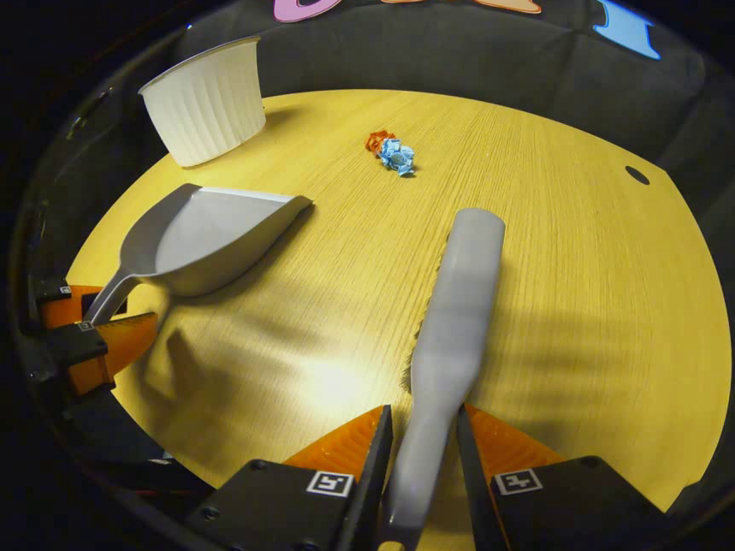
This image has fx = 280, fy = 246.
Operator: Is distance camera to the broom at x=451, y=322 smaller than 7 inches? Answer yes or no.
Robot: yes
Operator: Give the depth of the desk at x=602, y=322 relative to the camera. In inches, please.
Robot: 6.6
Operator: please estimate depth for point x=372, y=204
In inches, please.
Robot: 10.6
Operator: Depth check: which is nearer the camera, point x=365, y=119 or point x=281, y=198?
Robot: point x=281, y=198
